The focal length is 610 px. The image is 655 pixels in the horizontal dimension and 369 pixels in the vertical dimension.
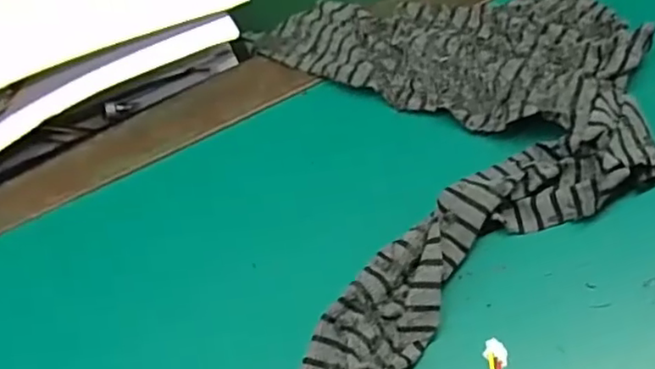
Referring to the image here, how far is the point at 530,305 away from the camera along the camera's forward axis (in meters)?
0.29

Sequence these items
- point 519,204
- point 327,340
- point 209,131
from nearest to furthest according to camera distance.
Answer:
point 327,340 → point 519,204 → point 209,131

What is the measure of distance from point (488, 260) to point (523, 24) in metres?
0.16

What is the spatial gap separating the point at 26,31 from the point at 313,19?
0.18 metres

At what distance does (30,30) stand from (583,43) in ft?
1.13

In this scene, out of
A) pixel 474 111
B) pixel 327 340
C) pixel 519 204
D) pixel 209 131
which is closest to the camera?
pixel 327 340

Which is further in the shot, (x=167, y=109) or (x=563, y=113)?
(x=167, y=109)

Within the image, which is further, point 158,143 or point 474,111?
point 158,143

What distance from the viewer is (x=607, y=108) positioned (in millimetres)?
316

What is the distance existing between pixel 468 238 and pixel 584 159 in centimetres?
7.7

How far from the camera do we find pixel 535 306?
0.953 ft

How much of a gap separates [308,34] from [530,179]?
0.656 feet

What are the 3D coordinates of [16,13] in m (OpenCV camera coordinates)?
(-0.189, -0.104, 0.438)

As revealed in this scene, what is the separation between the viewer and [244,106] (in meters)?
0.42

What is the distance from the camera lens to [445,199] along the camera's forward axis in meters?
0.31

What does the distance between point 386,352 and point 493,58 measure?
0.632ft

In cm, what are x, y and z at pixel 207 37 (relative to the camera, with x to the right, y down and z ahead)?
(-7.4, -9.4, 43.4)

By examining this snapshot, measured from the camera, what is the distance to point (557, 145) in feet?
1.07

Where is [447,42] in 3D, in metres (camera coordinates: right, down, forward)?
(0.080, -0.089, 0.390)

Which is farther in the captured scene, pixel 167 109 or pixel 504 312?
pixel 167 109

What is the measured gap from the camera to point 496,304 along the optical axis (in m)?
0.30

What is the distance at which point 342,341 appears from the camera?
0.955 ft

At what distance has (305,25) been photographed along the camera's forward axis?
0.45m
